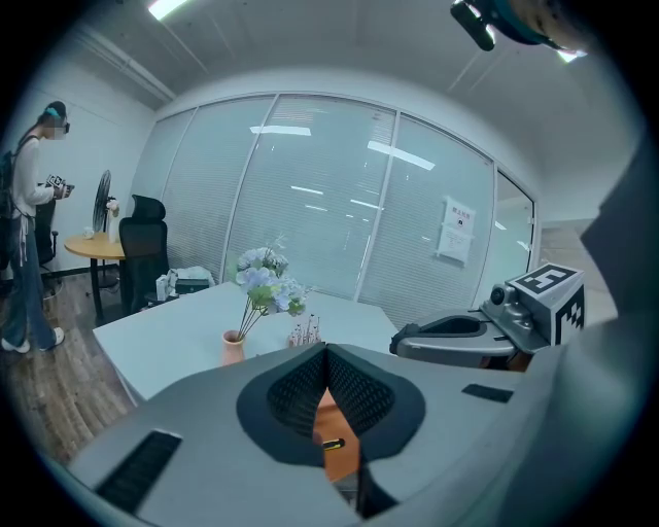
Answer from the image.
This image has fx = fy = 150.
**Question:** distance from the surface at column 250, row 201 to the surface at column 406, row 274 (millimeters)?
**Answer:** 1353 mm

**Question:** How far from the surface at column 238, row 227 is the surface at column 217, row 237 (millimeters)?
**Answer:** 234 mm

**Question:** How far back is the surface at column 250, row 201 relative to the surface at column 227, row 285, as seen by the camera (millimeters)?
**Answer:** 345 mm

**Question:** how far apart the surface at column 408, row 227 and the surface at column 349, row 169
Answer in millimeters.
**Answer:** 630 mm

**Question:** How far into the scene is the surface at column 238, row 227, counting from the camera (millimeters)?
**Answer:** 1142 mm

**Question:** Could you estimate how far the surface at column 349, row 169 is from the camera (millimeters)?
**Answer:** 1067 mm

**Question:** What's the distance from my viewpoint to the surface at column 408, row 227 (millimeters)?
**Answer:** 1095 mm

